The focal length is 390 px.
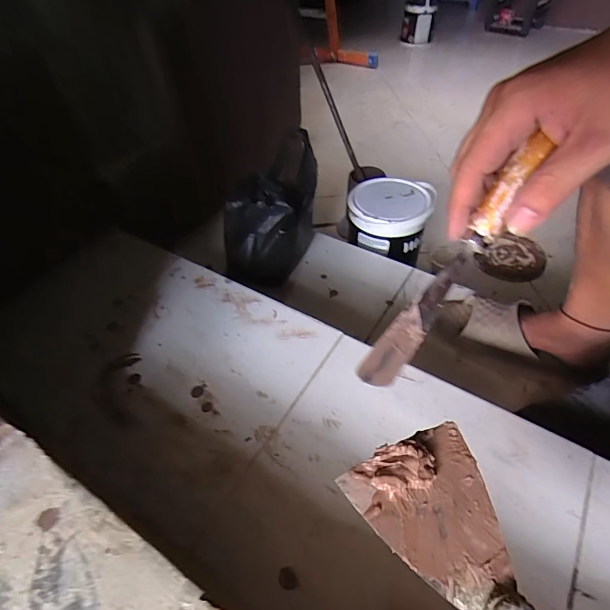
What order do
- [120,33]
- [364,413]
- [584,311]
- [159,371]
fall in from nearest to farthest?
1. [364,413]
2. [159,371]
3. [584,311]
4. [120,33]

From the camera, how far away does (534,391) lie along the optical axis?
1.993 feet

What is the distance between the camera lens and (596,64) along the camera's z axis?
0.622 ft

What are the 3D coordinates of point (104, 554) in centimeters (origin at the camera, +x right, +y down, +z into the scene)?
(-14.1, 17.6, 27.5)

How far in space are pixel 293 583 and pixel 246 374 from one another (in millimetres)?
224

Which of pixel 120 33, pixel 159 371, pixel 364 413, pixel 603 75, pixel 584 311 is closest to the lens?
pixel 603 75

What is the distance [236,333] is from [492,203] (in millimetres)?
375

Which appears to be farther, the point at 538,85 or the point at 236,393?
the point at 236,393

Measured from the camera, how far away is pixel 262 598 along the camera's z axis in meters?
0.340

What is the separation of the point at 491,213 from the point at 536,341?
459 millimetres

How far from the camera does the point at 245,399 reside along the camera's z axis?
466mm

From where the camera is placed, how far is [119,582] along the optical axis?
26.3 cm

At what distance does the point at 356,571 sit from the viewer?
1.155 ft

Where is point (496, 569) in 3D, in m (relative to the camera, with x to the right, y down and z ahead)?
(0.109, 0.151, 0.223)

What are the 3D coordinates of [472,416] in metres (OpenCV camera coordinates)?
(0.189, 0.126, 0.441)

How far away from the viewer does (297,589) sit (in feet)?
1.129

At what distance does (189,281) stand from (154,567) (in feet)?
1.330

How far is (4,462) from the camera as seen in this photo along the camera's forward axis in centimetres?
32.3

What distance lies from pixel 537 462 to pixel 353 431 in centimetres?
19.3

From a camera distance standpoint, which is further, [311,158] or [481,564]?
[311,158]

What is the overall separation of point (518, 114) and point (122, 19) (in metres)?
0.695

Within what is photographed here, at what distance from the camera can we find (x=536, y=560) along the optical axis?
0.354 m

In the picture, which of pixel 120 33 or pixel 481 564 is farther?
pixel 120 33
